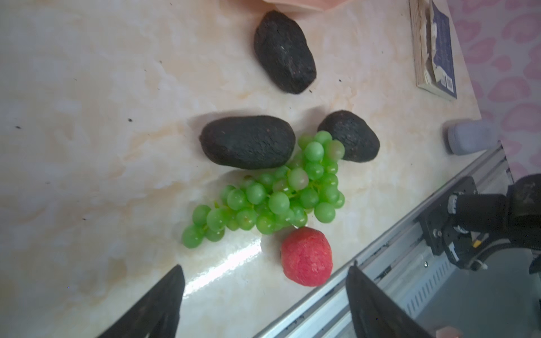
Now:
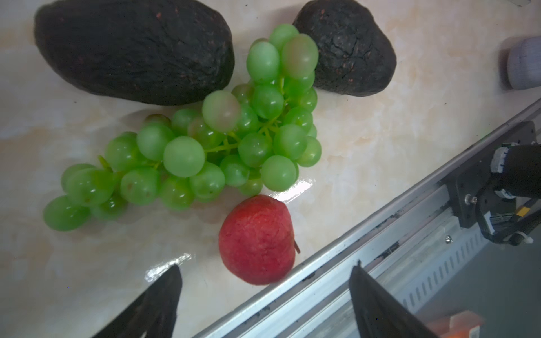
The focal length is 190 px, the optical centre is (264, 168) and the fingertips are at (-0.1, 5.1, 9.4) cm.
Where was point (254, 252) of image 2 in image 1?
[310, 262]
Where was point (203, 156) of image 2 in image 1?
[288, 203]
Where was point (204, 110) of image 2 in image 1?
[290, 179]
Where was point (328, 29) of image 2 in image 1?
[344, 131]
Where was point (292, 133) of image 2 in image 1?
[331, 190]
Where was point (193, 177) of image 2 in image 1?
[280, 214]
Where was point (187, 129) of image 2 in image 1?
[272, 186]
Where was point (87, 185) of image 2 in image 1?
[218, 218]
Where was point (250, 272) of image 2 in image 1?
[307, 276]
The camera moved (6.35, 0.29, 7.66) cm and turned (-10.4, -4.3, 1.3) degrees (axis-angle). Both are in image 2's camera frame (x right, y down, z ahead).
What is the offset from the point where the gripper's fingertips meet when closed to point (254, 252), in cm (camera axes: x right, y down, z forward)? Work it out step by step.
Match in image 1: (310, 262)
Lens distortion: small
With the camera's turn undone = (310, 262) rotated by (10.4, 4.3, -1.3) degrees = (323, 223)
Disparity in x = 323 - 254 = 69 px
Pixels from centre = 323 - 264 = 59 px
Depth = (focal length * move right - pixels from centre * move ahead) / disparity = (190 * 6.35 - 59 * 7.66) / 69 = (1206.5 - 451.94) / 69 = 754.56 / 69 = 10.9 cm
Right of the camera: about -0.6 cm
Down from the camera: about 4.5 cm
Offset = (right, down, depth) - fingertips = (-0.6, 4.5, 10.9) - (-0.1, 5.1, 9.4) = (-0.5, -0.6, 1.5) cm
Between the fingers? no
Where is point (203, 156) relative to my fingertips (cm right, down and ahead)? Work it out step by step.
Match in image 1: (288, 203)
Lens distortion: small
With the camera's turn undone = (288, 203) rotated by (10.4, 4.3, -1.3) degrees = (303, 168)
Disparity in x = 303 - 203 = 100 px
Pixels from centre = 303 - 264 = 39 px
Depth = (focal length * move right - pixels from centre * move ahead) / disparity = (190 * 6.35 - 39 * 7.66) / 100 = (1206.5 - 298.74) / 100 = 907.76 / 100 = 9.1 cm
Right of the camera = (x - centre x) * depth / focal length = (203 - 264) * 9.1 / 190 = -2.9 cm
Down from the camera = (y - centre y) * depth / focal length = (156 - 168) * 9.1 / 190 = -0.6 cm
Offset = (right, down, depth) - fingertips = (-2.9, -0.6, 9.1) - (-0.1, 5.1, 9.4) = (-2.8, -5.7, -0.3) cm
Between the fingers? no
